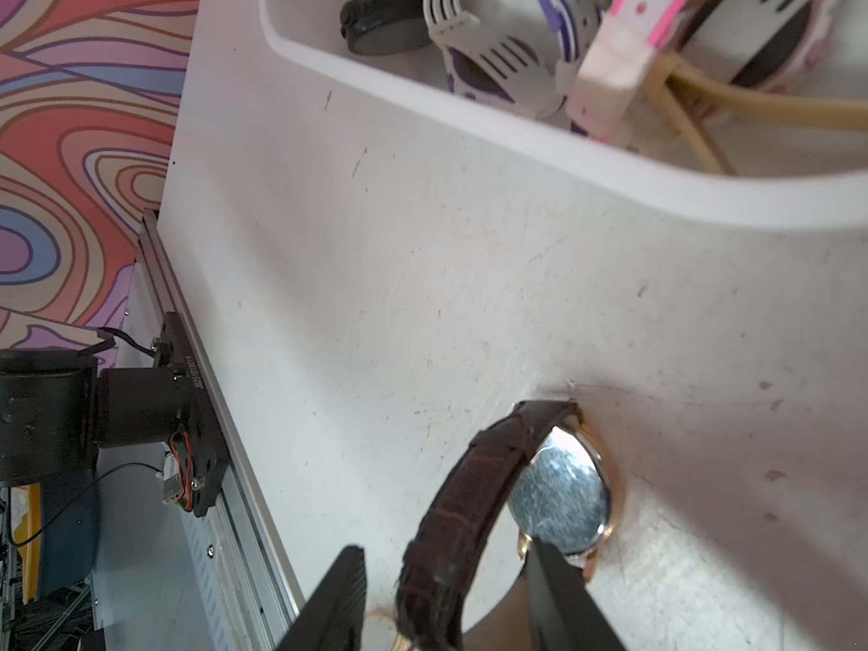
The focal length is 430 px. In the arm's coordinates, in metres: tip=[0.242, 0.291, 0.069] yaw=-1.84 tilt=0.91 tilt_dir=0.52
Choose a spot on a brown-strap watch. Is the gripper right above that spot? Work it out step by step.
Brown-strap watch: pixel (563, 497)
Where the gripper would land: (456, 567)
Error right in the image ≈ 0.000 m
Error up in the image ≈ 0.005 m
Image right, in the arm's axes = (cos(yaw), sin(yaw)) = (cos(-1.84), sin(-1.84)) = (-0.266, -0.964)
Image up, in the arm's axes = (-sin(yaw), cos(yaw)) = (0.964, -0.266)
Move = error right · image right + error up · image up = 0.000 · (-0.266, -0.964) + 0.005 · (0.964, -0.266) = (0.005, -0.001) m
Goal = tip + move = (0.242, 0.291) + (0.005, -0.001) = (0.247, 0.290) m
Length of the move = √(0.005² + (-0.001)²) = 0.005 m
Lined up (within 0.02 m)? 0.005 < 0.02, so yes
